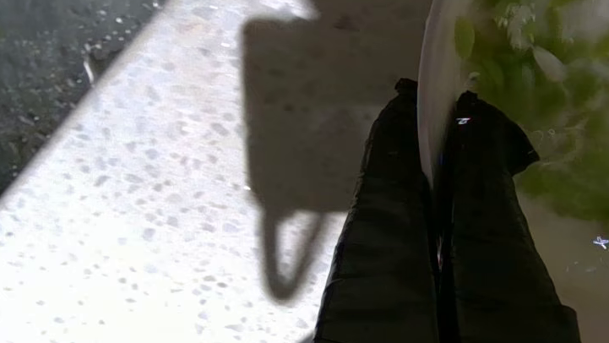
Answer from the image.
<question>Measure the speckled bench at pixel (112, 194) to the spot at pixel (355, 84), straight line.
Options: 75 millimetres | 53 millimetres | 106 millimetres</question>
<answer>75 millimetres</answer>
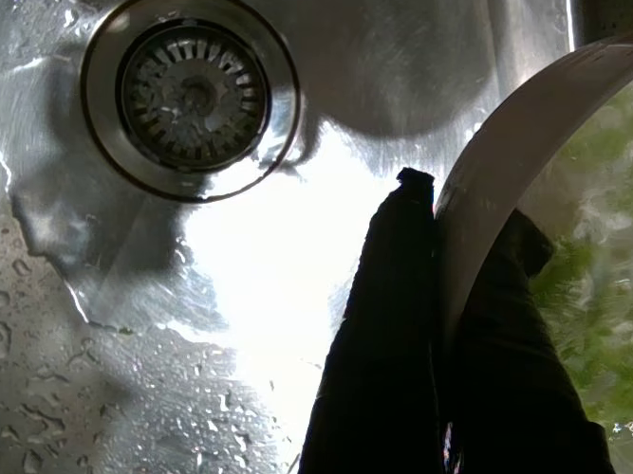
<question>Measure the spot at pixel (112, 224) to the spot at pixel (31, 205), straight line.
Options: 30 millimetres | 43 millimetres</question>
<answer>43 millimetres</answer>
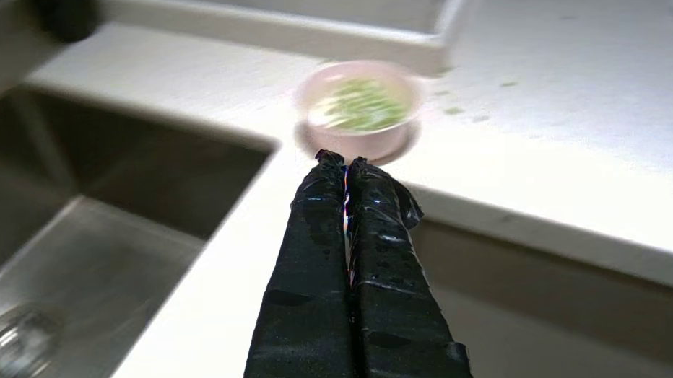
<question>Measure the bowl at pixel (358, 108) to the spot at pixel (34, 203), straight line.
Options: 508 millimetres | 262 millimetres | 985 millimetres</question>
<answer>508 millimetres</answer>
